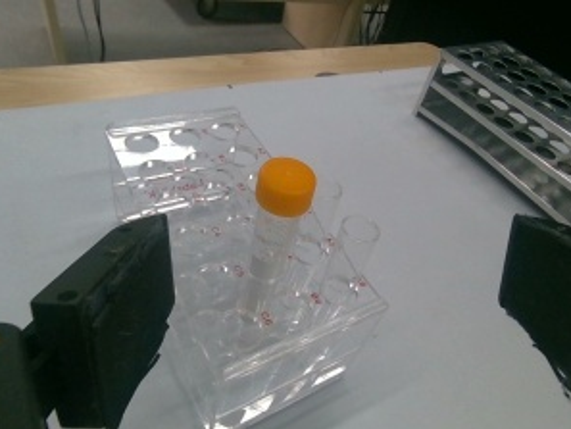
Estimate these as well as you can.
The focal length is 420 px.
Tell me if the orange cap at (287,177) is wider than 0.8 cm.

yes

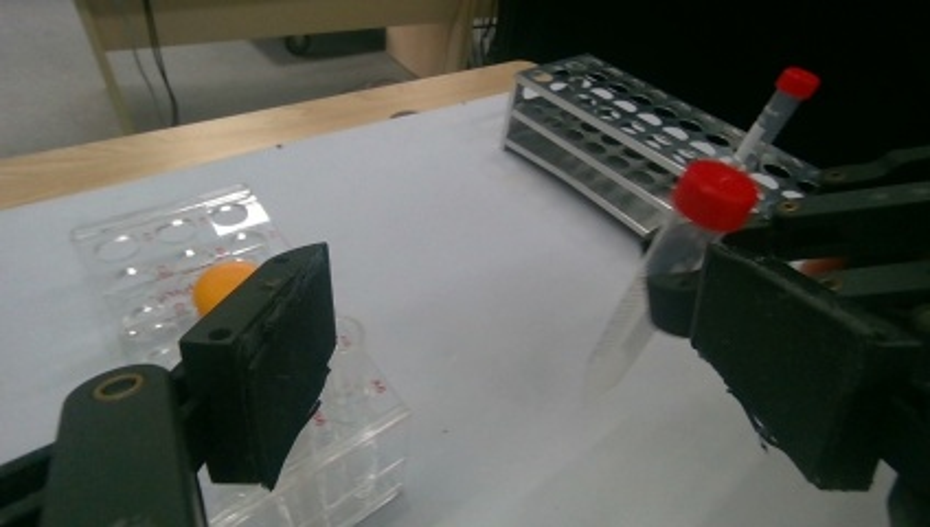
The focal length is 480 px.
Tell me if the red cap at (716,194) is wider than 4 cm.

no

